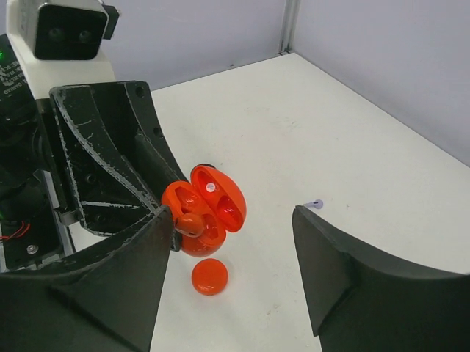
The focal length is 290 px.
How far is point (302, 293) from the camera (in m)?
0.39
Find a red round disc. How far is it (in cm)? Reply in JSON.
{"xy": [209, 276], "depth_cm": 38.0}
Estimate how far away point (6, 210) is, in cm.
39.7
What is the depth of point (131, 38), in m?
0.67
